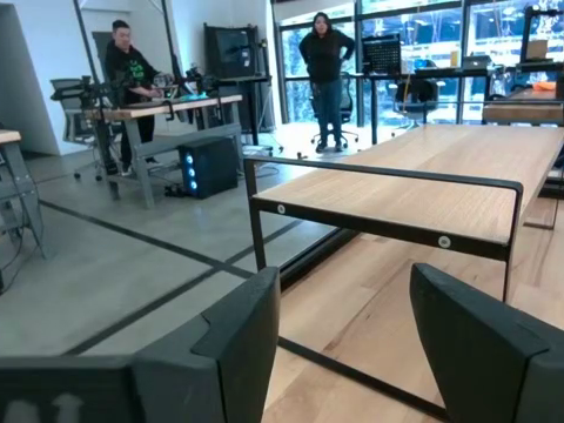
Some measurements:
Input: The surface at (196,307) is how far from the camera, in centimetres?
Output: 199.4 centimetres
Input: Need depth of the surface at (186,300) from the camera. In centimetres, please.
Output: 206.7 centimetres
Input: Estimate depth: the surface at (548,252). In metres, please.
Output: 0.474 metres
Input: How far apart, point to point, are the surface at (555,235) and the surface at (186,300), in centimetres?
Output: 184.8 centimetres
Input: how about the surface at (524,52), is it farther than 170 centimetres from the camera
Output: yes
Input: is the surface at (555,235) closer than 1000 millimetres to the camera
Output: yes
